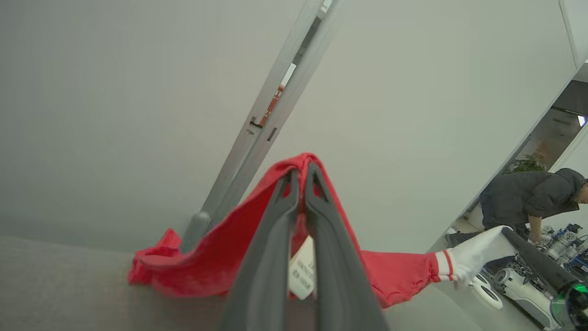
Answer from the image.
range to the spot at pixel (492, 166): 76.5cm
range to the spot at pixel (89, 25): 32.7cm
range to the spot at pixel (111, 18): 33.3cm
range to the spot at pixel (332, 84): 49.2cm
